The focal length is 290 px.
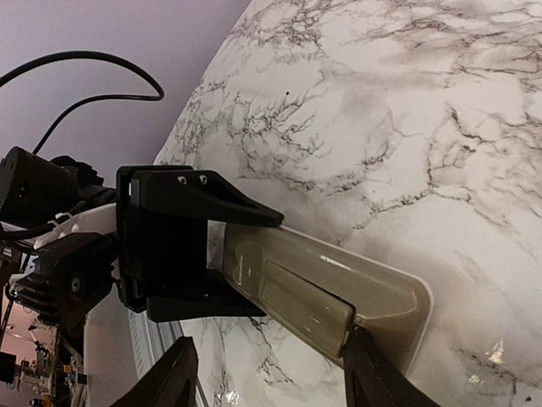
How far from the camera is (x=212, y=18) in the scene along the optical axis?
0.552 metres

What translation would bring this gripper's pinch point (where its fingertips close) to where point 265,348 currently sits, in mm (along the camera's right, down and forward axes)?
(-1, 39, 70)

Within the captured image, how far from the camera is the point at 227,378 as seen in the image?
0.179 m

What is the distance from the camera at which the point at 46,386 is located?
1.819m

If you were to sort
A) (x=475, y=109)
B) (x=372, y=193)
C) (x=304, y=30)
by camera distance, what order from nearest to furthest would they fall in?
(x=475, y=109)
(x=372, y=193)
(x=304, y=30)

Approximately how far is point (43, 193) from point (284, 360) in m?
0.194

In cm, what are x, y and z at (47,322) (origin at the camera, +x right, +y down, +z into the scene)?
(-9.4, 5.2, 9.5)

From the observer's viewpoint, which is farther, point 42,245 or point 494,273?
point 42,245

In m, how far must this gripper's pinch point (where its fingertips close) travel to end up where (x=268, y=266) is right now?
0.055

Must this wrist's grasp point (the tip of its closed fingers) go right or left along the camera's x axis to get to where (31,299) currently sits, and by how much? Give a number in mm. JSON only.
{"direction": "left", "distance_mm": 101}

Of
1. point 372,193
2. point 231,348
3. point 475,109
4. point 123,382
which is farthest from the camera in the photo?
point 123,382

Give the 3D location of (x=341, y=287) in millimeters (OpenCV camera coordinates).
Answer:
(31, 34, 109)

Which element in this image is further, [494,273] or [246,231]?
[246,231]

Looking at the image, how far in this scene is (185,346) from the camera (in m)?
0.081

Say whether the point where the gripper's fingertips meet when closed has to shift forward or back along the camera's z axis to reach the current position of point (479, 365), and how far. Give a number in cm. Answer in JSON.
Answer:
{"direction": "back", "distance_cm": 1.8}

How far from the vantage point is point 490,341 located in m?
0.076

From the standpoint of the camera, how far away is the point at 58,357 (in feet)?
7.472

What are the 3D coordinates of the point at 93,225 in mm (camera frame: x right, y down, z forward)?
(-103, 15, 155)

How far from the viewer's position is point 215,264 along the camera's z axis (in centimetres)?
25.6

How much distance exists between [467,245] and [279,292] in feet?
0.289

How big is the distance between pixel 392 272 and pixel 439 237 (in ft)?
0.101

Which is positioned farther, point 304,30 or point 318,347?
point 304,30

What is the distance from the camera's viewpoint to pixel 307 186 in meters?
0.188

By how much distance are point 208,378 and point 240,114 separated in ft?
0.865

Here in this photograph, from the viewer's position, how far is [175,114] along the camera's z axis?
615 mm

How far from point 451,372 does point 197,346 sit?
7.76 inches

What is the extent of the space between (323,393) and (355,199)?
103 millimetres
